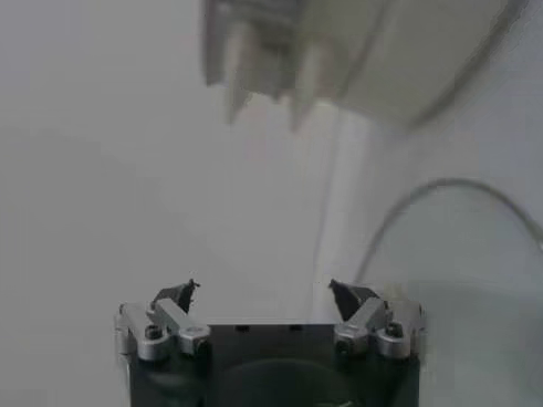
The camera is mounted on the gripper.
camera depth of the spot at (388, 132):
38 centimeters
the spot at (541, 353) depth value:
19 centimeters
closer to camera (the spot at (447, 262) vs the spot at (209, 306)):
the spot at (447, 262)
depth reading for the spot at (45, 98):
58 centimeters
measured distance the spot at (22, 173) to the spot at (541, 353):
68 centimeters
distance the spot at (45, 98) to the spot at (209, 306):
45 centimeters
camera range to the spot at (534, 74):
23 centimeters
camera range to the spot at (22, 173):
57 centimeters
